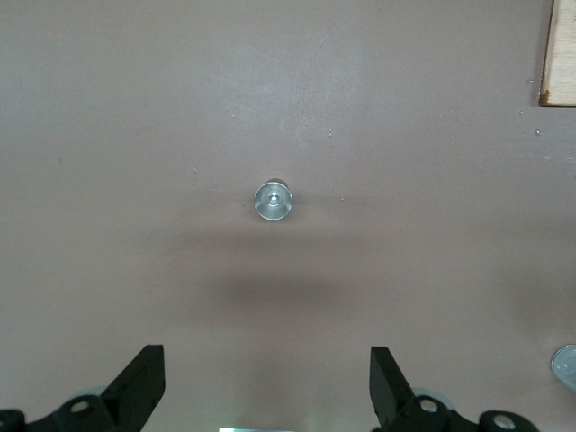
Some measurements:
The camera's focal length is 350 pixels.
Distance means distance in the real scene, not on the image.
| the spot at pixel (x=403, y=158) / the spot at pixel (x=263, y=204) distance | 25 cm. |
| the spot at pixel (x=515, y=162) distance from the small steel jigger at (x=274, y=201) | 40 cm. |
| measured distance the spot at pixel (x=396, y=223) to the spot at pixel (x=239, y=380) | 39 cm. |
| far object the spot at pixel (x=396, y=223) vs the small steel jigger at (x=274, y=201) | The spot at pixel (x=396, y=223). |
